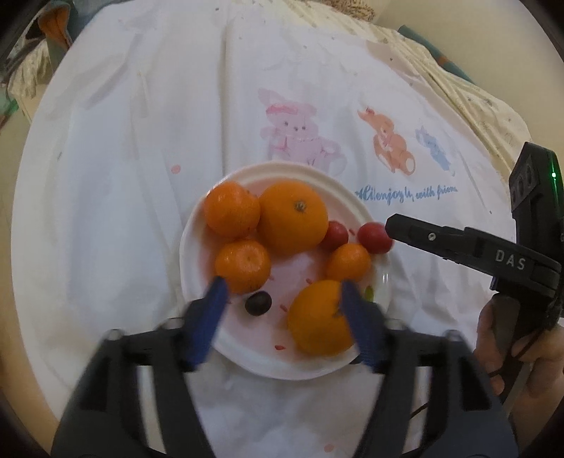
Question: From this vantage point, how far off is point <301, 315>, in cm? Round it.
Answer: 15 cm.

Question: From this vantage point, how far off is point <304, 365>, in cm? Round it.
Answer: 15 cm.

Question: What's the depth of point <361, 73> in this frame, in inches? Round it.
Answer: 16 in.

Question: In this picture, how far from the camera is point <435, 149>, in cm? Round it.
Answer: 36 cm.

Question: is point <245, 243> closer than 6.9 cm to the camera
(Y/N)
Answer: N.

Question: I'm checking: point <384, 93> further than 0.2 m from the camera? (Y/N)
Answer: Y.

